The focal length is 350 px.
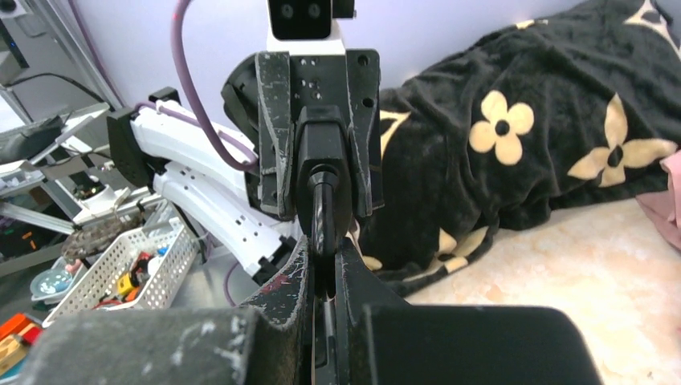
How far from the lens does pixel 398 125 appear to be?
1.877 ft

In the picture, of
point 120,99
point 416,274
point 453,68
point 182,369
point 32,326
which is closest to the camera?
point 182,369

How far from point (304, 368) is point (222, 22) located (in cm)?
70.0

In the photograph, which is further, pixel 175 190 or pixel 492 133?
pixel 492 133

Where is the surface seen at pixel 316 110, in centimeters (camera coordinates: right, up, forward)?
(-1.3, 4.5, 18.6)

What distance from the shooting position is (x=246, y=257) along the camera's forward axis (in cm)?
48.5

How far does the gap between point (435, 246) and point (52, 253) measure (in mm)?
3142

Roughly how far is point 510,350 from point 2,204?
3.368 meters

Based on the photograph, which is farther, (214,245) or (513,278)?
(214,245)

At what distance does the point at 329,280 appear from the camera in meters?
0.115

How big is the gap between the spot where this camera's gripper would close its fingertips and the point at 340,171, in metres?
0.031

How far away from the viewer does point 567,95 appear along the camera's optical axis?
1.735 ft

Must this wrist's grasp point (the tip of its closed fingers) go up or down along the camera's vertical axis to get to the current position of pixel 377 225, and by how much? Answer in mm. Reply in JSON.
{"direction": "down", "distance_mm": 30}

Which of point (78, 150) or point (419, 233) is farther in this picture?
point (78, 150)

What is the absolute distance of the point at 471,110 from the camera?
21.62 inches

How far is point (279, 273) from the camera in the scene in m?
0.101

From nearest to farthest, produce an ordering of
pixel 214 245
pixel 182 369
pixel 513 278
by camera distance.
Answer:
pixel 182 369 → pixel 513 278 → pixel 214 245

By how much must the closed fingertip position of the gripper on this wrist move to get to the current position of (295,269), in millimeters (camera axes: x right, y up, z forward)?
(-9, -2, -46)

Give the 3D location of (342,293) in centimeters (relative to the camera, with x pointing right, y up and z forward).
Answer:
(0.0, -2.5, 8.7)

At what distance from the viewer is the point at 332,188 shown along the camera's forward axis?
0.140 meters

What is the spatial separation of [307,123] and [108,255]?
2.836 ft

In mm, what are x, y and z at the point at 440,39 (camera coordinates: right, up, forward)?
(197, 307, 681)

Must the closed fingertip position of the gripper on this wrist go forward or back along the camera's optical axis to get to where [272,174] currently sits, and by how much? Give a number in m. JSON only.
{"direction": "forward", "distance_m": 0.069}

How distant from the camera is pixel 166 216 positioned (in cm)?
99.8

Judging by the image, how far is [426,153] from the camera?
1.800 ft

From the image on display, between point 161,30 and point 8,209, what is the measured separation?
270.7 centimetres
